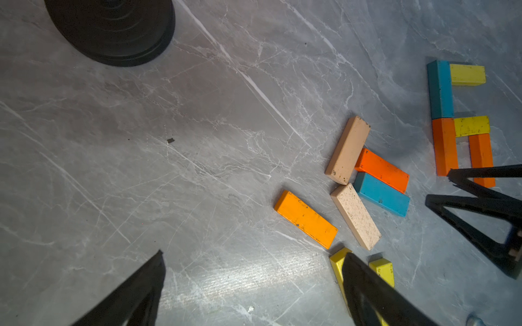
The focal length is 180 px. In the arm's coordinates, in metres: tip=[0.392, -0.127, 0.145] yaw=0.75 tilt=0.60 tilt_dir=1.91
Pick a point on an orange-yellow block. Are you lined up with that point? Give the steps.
Orange-yellow block: pixel (291, 206)
Going straight down, the gripper lands at: (227, 214)
Error right in the image ≈ 0.075 m
Error up in the image ≈ 0.007 m
Image right, in the arm's axes = (cos(yaw), sin(yaw)) = (cos(0.75), sin(0.75)) = (0.732, 0.682)
Image up, in the arm's axes = (-sin(yaw), cos(yaw)) = (-0.682, 0.732)
Move = error right · image right + error up · image up = 0.075 · (0.732, 0.682) + 0.007 · (-0.682, 0.732) = (0.050, 0.056) m
Goal = tip + move = (0.392, -0.127) + (0.050, 0.056) = (0.442, -0.071) m
Length of the move = √(0.050² + 0.056²) = 0.075 m
Lined up (within 0.02 m)? 0.075 ≥ 0.02, so no
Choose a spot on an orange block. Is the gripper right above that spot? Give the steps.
Orange block: pixel (370, 164)
Going straight down, the gripper lands at: (227, 214)
Error right in the image ≈ 0.197 m
Error up in the image ≈ 0.056 m
Image right, in the arm's axes = (cos(yaw), sin(yaw)) = (cos(0.75), sin(0.75)) = (0.732, 0.682)
Image up, in the arm's axes = (-sin(yaw), cos(yaw)) = (-0.682, 0.732)
Move = error right · image right + error up · image up = 0.197 · (0.732, 0.682) + 0.056 · (-0.682, 0.732) = (0.106, 0.175) m
Goal = tip + move = (0.392, -0.127) + (0.106, 0.175) = (0.498, 0.048) m
Length of the move = √(0.106² + 0.175²) = 0.205 m
Lined up (within 0.02 m)? 0.205 ≥ 0.02, so no
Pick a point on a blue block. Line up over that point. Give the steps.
Blue block: pixel (372, 189)
Going straight down, the gripper lands at: (227, 214)
Error right in the image ≈ 0.198 m
Error up in the image ≈ 0.023 m
Image right, in the arm's axes = (cos(yaw), sin(yaw)) = (cos(0.75), sin(0.75)) = (0.732, 0.682)
Image up, in the arm's axes = (-sin(yaw), cos(yaw)) = (-0.682, 0.732)
Move = error right · image right + error up · image up = 0.198 · (0.732, 0.682) + 0.023 · (-0.682, 0.732) = (0.129, 0.152) m
Goal = tip + move = (0.392, -0.127) + (0.129, 0.152) = (0.521, 0.025) m
Length of the move = √(0.129² + 0.152²) = 0.199 m
Lined up to begin with (within 0.02 m)? 0.199 ≥ 0.02, so no
